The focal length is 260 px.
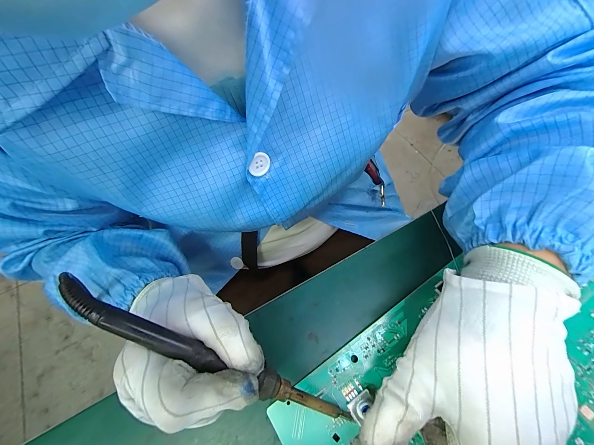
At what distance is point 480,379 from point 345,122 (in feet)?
0.588

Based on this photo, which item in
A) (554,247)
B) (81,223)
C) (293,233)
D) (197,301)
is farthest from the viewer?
(293,233)

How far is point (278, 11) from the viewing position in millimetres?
141

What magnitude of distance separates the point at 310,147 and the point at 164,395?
187 millimetres

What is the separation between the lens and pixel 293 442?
188 millimetres

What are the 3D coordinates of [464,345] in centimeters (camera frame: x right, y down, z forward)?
(8.8, 6.5, 13.5)

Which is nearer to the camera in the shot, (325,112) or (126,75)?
(126,75)

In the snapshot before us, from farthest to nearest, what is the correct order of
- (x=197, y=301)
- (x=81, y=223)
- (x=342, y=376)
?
1. (x=81, y=223)
2. (x=342, y=376)
3. (x=197, y=301)

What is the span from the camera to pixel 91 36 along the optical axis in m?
0.129

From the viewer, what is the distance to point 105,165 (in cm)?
18.7

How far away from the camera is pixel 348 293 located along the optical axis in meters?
0.246

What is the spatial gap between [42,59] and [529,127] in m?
0.284

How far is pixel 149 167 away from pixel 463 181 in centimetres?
24.0

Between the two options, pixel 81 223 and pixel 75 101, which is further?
pixel 81 223

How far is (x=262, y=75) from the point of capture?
157mm

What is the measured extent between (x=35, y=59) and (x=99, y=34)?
0.102 feet

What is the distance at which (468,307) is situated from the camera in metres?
0.141

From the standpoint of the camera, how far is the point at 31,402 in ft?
2.953

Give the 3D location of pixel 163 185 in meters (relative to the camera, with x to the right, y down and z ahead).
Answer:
(-0.115, -0.032, 0.222)

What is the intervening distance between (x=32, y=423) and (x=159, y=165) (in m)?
1.239

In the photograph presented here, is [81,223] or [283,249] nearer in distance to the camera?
[81,223]

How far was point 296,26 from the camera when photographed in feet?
0.473

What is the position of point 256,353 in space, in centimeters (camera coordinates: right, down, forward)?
(-2.5, 8.2, 16.0)
